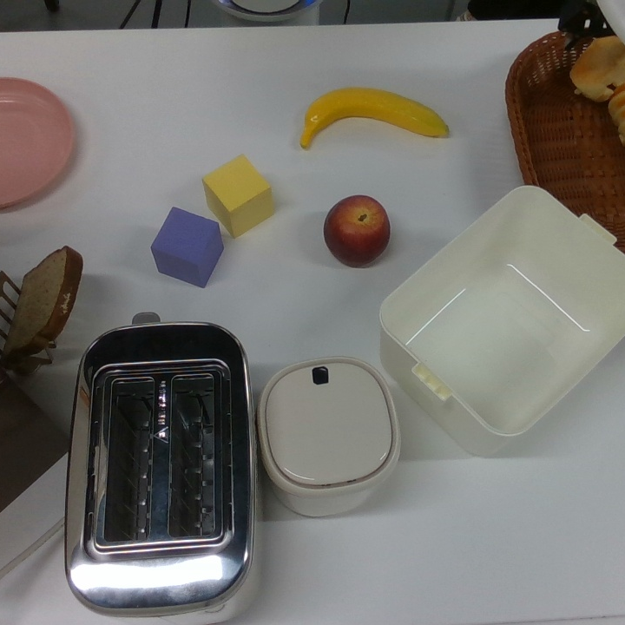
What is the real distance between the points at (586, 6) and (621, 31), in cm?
10.7
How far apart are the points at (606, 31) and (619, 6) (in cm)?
12.8
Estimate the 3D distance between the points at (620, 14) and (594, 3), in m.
0.109
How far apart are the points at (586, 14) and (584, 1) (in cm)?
1.5
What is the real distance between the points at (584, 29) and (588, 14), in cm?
3.7
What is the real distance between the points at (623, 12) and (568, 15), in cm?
15.4
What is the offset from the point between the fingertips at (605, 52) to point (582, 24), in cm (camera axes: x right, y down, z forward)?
-4.4, -1.5, -5.0
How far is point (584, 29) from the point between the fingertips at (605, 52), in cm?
7.4
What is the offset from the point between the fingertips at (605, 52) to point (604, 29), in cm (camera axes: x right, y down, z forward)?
-2.9, 0.1, -7.7
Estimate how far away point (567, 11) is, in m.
0.887
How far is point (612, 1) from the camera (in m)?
0.744
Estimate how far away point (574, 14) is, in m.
0.859
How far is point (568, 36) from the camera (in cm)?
91.9
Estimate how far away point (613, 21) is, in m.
0.754
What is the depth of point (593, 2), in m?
0.840
